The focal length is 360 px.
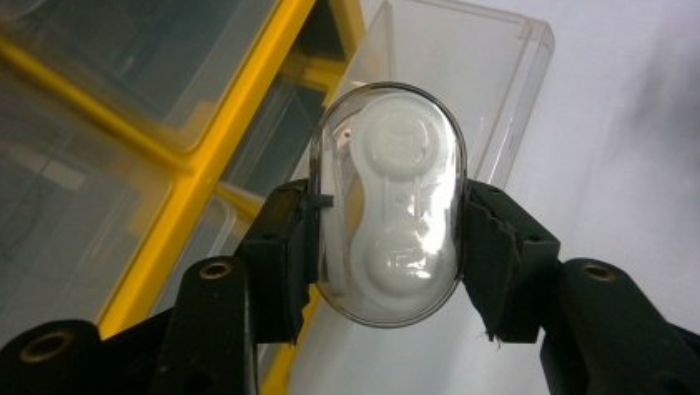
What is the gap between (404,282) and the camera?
0.257ft

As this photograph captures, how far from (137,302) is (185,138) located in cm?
6.3

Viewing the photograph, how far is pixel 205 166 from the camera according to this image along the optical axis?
140mm

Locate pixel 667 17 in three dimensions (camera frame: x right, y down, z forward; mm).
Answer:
(317, -180, 358)

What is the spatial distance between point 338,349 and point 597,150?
0.293 metres

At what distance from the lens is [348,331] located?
0.312m

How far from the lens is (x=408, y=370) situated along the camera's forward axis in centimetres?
29.3

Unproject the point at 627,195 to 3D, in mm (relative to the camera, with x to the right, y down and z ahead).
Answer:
(240, -2, 309)

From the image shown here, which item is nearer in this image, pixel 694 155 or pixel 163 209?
pixel 163 209

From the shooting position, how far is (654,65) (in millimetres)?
344

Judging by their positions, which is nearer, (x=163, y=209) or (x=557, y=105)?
(x=163, y=209)

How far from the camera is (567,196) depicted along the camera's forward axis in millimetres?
317

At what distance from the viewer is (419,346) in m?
0.298

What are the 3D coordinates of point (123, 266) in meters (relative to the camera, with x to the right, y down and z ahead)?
(-0.081, 0.025, 0.128)

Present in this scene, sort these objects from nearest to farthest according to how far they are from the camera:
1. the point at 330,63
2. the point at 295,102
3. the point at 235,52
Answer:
the point at 235,52 → the point at 330,63 → the point at 295,102

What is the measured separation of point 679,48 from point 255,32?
0.411m

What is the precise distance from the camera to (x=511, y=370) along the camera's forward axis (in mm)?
280

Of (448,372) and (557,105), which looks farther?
(557,105)

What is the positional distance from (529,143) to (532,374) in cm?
20.1

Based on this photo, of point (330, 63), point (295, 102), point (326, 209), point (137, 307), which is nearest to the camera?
point (326, 209)

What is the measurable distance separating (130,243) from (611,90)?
0.410 meters

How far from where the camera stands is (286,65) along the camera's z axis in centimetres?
26.4

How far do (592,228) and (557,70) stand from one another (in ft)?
0.541
